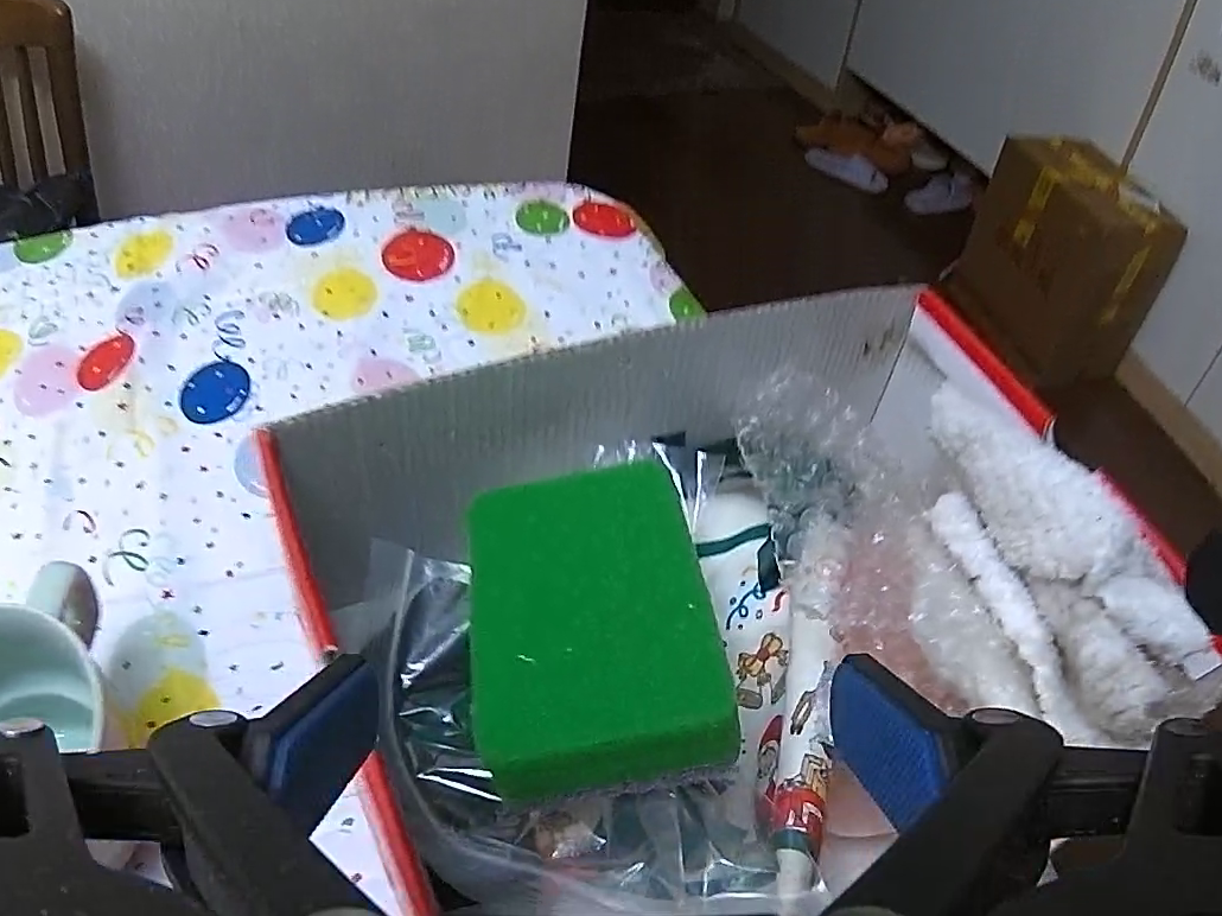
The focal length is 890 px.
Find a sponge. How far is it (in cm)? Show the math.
Pixel: (598, 660)
Endpoints: (470, 655), (712, 609)
Size in the image = √((712 - 470)² + (655 - 609)²) = 246 px
Physical size ≈ 6.8 cm
Distance = focal length × physical size / size in the image = 890 × 6.8 / 246 = 24.6 cm
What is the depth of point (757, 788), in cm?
23.8
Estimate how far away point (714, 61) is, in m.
2.626
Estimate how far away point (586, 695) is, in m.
0.226
